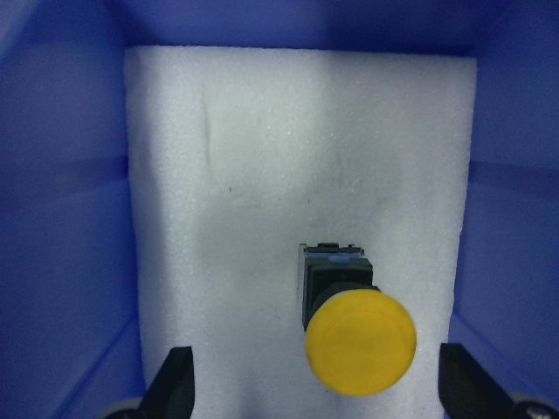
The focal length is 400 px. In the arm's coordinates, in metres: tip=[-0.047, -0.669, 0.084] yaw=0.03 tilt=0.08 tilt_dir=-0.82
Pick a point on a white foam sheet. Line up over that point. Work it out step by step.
White foam sheet: at (266, 152)
Where the gripper would land: (313, 355)
Offset right in the picture: about -0.016 m
Offset up in the picture: about 0.080 m
Picture right, in the arm's axes = (cos(yaw), sin(yaw)) = (cos(0.03), sin(0.03)) = (1.000, 0.030)
Picture up, in the arm's axes = (-sin(yaw), cos(yaw)) = (-0.030, 1.000)
Move = offset right * picture right + offset up * picture up = -0.016 * (1.000, 0.030) + 0.080 * (-0.030, 1.000) = (-0.018, 0.080) m
New position = tip + move = (-0.047, -0.669) + (-0.018, 0.080) = (-0.065, -0.589) m
Distance to move = sqrt((-0.018)^2 + 0.080^2) = 0.082 m
Already lined up (within 0.02 m)? 0.082 >= 0.02, so no
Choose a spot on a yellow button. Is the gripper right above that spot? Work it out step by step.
Yellow button: at (362, 331)
Where the gripper would land: (313, 355)
Offset right in the picture: about 0.014 m
Offset up in the picture: about 0.022 m
Picture right, in the arm's axes = (cos(yaw), sin(yaw)) = (cos(0.03), sin(0.03)) = (1.000, 0.030)
Picture up, in the arm's axes = (-sin(yaw), cos(yaw)) = (-0.030, 1.000)
Move = offset right * picture right + offset up * picture up = 0.014 * (1.000, 0.030) + 0.022 * (-0.030, 1.000) = (0.013, 0.022) m
New position = tip + move = (-0.047, -0.669) + (0.013, 0.022) = (-0.034, -0.647) m
Distance to move = sqrt(0.013^2 + 0.022^2) = 0.026 m
Lined up (within 0.02 m)? 0.026 >= 0.02, so no
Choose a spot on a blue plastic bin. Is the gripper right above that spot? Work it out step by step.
Blue plastic bin: at (71, 346)
Where the gripper would land: (313, 355)
Offset right in the picture: about -0.090 m
Offset up in the picture: about 0.011 m
Picture right, in the arm's axes = (cos(yaw), sin(yaw)) = (cos(0.03), sin(0.03)) = (1.000, 0.030)
Picture up, in the arm's axes = (-sin(yaw), cos(yaw)) = (-0.030, 1.000)
Move = offset right * picture right + offset up * picture up = -0.090 * (1.000, 0.030) + 0.011 * (-0.030, 1.000) = (-0.090, 0.008) m
New position = tip + move = (-0.047, -0.669) + (-0.090, 0.008) = (-0.137, -0.661) m
Distance to move = sqrt((-0.090)^2 + 0.008^2) = 0.090 m
Lined up (within 0.02 m)? 0.090 >= 0.02, so no
